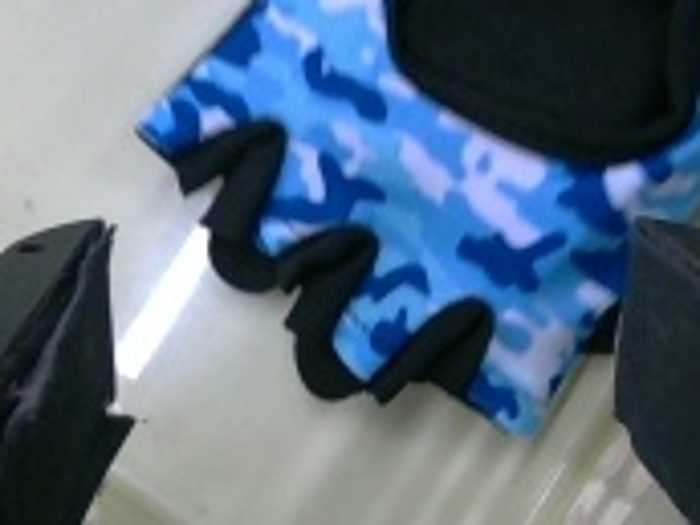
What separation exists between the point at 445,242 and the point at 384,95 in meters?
0.029

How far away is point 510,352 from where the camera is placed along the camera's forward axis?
159mm

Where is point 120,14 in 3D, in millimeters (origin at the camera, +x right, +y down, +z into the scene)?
(-51, -55, 189)

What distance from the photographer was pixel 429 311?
15.9cm

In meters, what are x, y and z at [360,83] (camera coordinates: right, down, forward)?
(0.002, -0.033, 0.160)

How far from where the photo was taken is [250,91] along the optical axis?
0.534 ft

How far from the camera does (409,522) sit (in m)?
0.178

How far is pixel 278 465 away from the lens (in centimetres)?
18.1

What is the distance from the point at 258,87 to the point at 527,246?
0.057 m

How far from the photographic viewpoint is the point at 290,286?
169 millimetres

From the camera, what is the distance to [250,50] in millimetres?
163

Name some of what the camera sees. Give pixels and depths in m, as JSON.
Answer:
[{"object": "glove", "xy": [514, 95], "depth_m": 0.157}]

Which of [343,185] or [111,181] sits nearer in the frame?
[343,185]

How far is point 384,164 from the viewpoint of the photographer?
16.0 centimetres

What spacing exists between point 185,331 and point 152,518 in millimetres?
38

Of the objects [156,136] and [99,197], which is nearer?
[156,136]
